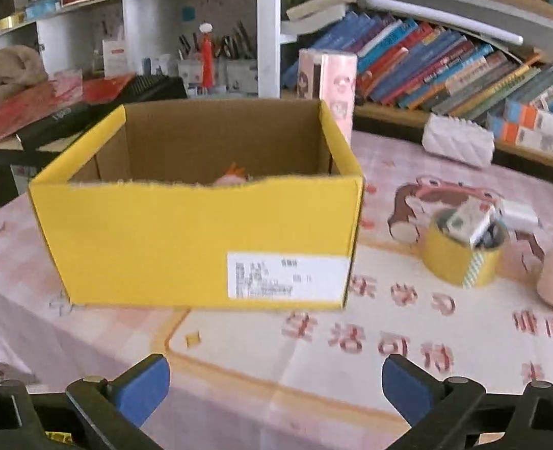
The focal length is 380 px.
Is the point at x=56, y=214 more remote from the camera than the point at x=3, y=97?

no

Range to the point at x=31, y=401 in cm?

7

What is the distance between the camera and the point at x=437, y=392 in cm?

9

